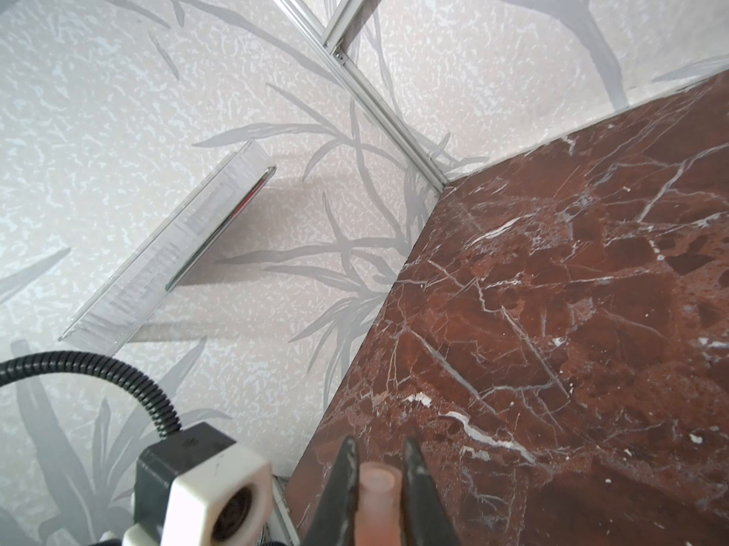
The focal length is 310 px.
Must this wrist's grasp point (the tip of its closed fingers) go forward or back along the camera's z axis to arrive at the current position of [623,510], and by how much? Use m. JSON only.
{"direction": "forward", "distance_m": 0.120}

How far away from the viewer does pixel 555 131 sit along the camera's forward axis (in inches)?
21.28

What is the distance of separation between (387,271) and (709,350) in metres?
0.556

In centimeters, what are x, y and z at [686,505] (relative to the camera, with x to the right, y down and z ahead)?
(21.3, 14.3, 19.4)

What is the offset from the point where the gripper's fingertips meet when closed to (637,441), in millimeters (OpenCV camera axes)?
(209, 70, 135)

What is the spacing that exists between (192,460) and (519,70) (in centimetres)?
64.2

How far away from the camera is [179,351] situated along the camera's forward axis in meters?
0.536

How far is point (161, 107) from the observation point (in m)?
0.534

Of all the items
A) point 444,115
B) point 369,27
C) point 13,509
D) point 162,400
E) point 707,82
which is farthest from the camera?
point 444,115

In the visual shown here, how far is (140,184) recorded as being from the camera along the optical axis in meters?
0.516

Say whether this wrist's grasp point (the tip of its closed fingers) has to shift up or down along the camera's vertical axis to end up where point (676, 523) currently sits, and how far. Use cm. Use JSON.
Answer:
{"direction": "down", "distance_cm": 10.2}

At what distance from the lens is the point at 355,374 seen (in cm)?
58.2

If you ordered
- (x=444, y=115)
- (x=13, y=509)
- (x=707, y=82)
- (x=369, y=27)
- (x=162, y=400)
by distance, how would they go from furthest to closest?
(x=444, y=115) → (x=369, y=27) → (x=13, y=509) → (x=707, y=82) → (x=162, y=400)

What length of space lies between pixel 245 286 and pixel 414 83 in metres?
0.513

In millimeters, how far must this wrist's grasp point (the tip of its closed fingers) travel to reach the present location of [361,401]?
450

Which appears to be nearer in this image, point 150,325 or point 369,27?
point 150,325

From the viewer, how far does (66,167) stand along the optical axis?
1.554 feet

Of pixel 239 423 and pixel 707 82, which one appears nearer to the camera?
pixel 707 82

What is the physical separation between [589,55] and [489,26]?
15.5cm

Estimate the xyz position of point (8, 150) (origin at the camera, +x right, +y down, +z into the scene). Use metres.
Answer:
(-0.492, -0.159, 0.445)

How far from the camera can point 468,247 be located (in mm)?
540

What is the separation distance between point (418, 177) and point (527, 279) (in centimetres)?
46.0

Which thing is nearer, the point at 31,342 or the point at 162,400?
the point at 162,400

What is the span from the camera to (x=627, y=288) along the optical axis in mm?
298

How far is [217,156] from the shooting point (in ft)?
1.878

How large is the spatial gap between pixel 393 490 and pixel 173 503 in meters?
0.086

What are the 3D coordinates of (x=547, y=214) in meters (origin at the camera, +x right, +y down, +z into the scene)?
(0.267, -0.080, 0.439)
